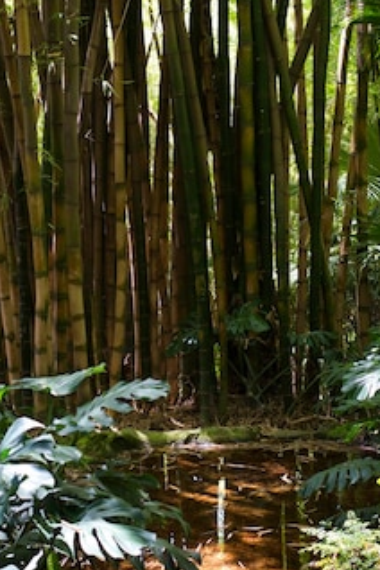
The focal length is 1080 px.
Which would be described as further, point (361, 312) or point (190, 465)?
point (361, 312)

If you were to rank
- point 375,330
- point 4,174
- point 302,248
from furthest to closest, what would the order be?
point 302,248, point 4,174, point 375,330

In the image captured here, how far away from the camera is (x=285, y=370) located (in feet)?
12.0

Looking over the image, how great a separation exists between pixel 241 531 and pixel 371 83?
2854mm

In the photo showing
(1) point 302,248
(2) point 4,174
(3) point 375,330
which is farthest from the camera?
(1) point 302,248

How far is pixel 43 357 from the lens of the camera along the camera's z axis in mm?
2990

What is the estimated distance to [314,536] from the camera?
2330mm

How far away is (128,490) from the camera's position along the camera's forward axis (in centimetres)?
168

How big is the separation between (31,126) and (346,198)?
178cm

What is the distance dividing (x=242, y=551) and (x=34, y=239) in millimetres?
1118

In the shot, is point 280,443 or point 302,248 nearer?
point 280,443

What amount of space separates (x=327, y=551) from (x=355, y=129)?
89.7 inches

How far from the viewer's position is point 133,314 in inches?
161

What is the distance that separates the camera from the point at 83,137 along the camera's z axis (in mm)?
3635

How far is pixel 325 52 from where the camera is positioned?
148 inches

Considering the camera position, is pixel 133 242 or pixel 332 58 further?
pixel 332 58

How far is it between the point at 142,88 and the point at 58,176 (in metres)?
0.77

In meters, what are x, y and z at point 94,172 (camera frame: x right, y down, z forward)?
(-0.33, -0.38, 3.69)

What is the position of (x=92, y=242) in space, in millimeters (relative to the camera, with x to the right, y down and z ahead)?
(-338, -147, 3759)

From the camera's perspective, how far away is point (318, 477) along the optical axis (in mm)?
2391

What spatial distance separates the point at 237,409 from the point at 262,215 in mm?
674

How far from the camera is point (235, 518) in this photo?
2.52 m

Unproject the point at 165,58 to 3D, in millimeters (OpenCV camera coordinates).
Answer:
(-79, -741, 3520)
